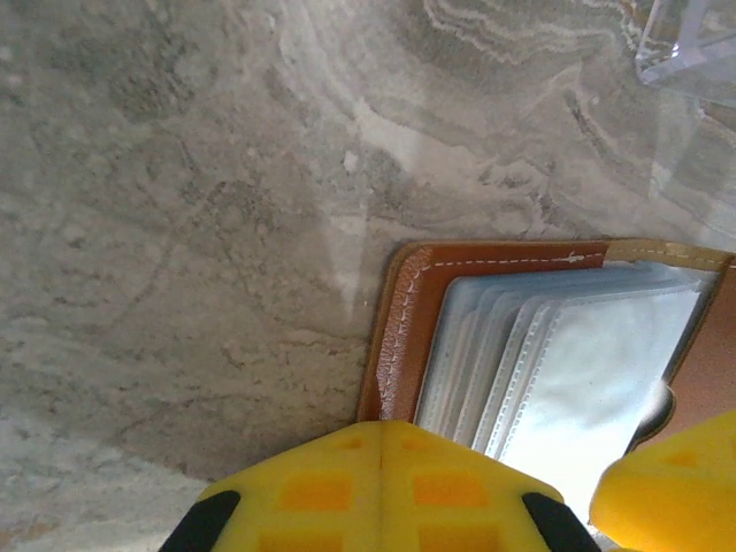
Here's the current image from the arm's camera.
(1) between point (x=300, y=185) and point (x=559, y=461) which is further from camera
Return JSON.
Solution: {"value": "point (x=559, y=461)"}
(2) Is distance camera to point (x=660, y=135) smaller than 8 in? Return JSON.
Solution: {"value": true}
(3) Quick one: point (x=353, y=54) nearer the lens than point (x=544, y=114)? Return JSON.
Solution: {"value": true}
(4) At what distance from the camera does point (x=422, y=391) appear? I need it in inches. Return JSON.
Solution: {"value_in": 3.6}
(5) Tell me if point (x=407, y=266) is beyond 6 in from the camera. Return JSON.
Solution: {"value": false}
